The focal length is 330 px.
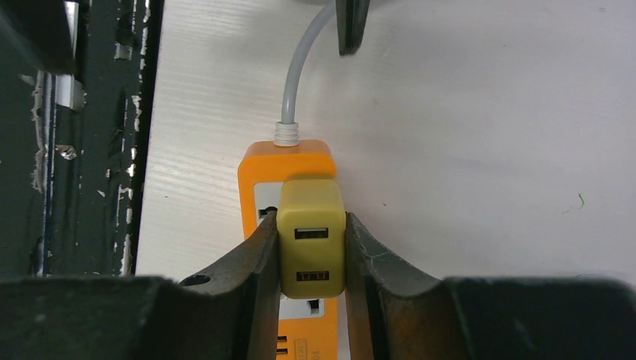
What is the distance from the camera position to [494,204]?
22.7 centimetres

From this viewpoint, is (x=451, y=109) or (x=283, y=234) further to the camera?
(x=451, y=109)

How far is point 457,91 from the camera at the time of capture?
0.216m

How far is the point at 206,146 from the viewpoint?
227 millimetres

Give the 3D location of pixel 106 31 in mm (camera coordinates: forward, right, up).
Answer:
(216, -141, 101)

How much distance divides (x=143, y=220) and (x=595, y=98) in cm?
32.5

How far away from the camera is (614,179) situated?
22.2cm

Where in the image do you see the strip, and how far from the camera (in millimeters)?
(258, 176), 157 millimeters

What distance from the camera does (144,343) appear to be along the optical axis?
0.034 metres

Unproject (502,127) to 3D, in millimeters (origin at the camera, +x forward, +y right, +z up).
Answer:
(219, 127, 37)

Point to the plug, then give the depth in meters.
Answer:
(311, 236), 0.120 meters

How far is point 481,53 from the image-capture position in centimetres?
21.2

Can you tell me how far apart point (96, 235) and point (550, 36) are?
34.4 centimetres

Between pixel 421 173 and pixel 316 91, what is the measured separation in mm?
92

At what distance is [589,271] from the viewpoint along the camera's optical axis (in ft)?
0.761

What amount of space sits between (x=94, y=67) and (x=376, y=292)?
9.79 inches

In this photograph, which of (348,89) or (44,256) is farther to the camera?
(44,256)

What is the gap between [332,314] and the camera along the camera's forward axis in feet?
0.572
